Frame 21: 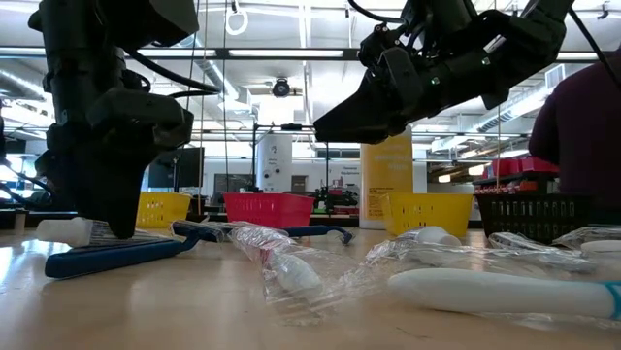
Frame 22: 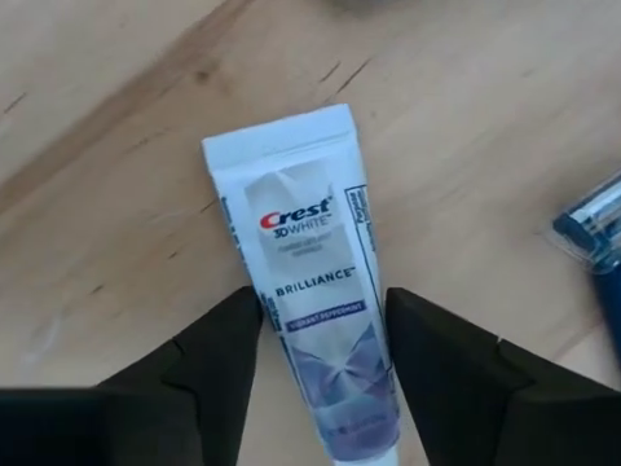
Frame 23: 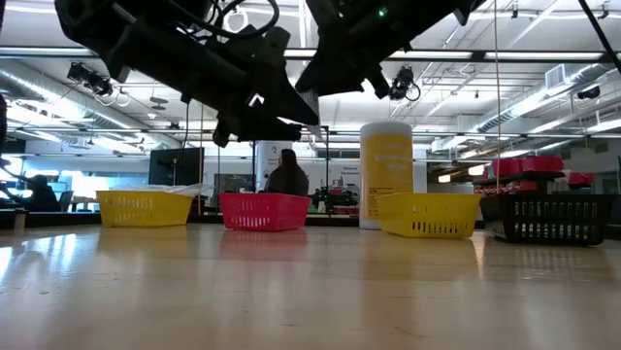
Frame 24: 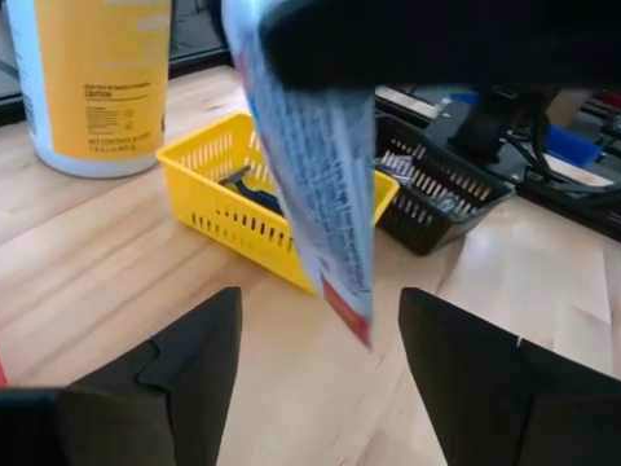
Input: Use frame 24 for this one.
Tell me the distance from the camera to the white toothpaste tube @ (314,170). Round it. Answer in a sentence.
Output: Looking through the camera, the white toothpaste tube @ (314,170) is about 0.08 meters away.
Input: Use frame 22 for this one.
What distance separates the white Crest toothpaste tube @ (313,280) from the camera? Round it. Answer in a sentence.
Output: Measured from the camera, the white Crest toothpaste tube @ (313,280) is 0.10 meters away.
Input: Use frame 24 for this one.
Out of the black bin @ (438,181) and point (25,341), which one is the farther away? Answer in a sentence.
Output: Of the black bin @ (438,181) and point (25,341), the more remote from the camera is the black bin @ (438,181).
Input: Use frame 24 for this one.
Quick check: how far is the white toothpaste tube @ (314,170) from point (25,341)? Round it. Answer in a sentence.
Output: The Euclidean distance from the white toothpaste tube @ (314,170) to point (25,341) measures 0.21 meters.
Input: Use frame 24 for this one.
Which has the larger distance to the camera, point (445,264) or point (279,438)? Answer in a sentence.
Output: Given point (445,264) and point (279,438), the farther one from the lens is point (445,264).
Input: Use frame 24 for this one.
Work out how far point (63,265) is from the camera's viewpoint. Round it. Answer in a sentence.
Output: From where the picture was taken, point (63,265) is about 0.26 meters away.
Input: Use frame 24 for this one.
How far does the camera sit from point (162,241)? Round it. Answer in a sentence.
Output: The distance from the camera to point (162,241) is 0.30 meters.
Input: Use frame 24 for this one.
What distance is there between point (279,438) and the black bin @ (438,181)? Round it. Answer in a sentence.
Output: Measured in 3D, the distance from point (279,438) to the black bin @ (438,181) is 0.30 meters.
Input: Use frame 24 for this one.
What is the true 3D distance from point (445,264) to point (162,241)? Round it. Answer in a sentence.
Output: Point (445,264) and point (162,241) are 0.23 meters apart.
